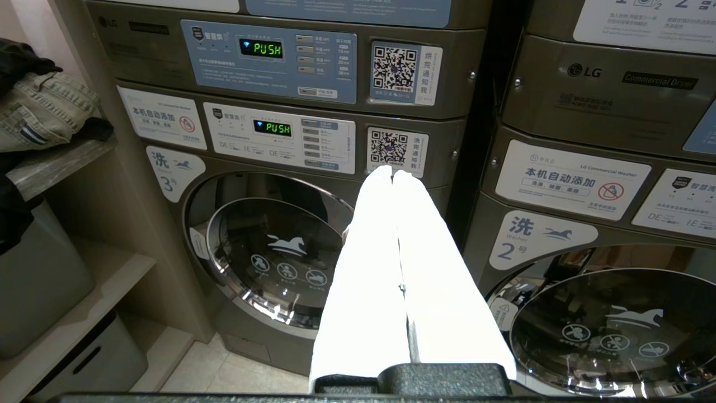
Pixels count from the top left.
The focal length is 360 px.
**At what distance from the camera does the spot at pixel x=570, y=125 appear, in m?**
about 0.510 meters

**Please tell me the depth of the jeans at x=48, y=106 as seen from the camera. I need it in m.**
about 0.655 meters

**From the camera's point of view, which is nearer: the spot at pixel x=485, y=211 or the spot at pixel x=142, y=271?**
the spot at pixel x=485, y=211

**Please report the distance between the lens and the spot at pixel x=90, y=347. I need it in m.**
about 1.004 meters

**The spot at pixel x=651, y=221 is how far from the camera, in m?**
about 0.563 meters

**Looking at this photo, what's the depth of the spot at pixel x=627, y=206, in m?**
about 0.558 meters

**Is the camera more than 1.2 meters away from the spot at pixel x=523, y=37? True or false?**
false

